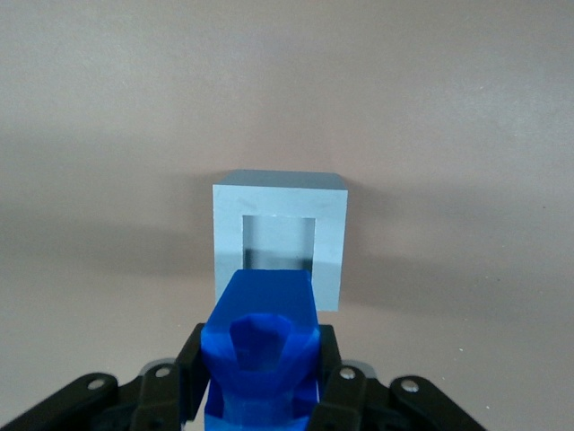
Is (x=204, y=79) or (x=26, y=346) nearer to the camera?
(x=204, y=79)

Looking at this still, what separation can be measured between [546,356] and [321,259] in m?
0.28

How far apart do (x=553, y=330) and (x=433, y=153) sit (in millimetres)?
222

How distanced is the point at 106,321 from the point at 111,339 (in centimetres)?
2.2

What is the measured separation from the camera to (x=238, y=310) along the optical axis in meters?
0.14

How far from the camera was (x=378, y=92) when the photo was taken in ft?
0.95

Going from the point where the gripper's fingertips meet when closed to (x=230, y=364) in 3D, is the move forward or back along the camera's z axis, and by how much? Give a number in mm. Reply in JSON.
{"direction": "back", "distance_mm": 31}

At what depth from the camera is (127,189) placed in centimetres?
31.2

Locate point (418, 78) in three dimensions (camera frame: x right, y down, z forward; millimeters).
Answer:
(106, -114, 286)

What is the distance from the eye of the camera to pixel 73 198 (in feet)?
1.03

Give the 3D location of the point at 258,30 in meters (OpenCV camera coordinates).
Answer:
(-0.026, -0.150, 0.278)

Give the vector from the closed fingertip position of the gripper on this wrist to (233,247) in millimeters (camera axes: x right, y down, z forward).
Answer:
(-30, -31, 86)

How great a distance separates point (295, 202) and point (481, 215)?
0.620ft

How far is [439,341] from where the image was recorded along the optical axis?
1.137 feet

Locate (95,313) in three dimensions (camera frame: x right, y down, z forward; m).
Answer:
(-0.196, 0.098, 0.344)

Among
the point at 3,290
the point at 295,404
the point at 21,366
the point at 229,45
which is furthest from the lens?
the point at 21,366

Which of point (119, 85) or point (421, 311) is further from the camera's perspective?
point (421, 311)

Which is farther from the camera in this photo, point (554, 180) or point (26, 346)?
point (26, 346)

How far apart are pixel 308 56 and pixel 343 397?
0.856ft

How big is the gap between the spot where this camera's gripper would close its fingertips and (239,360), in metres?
0.03

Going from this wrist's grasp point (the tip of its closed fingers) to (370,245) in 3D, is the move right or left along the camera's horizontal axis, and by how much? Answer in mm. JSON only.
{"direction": "right", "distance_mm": 84}

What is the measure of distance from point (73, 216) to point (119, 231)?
44mm

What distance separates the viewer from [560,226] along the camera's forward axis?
1.035 ft

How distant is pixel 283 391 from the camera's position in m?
0.12

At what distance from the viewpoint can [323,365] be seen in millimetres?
118

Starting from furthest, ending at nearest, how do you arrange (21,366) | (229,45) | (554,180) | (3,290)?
(21,366) → (3,290) → (554,180) → (229,45)

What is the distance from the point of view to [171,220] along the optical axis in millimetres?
319
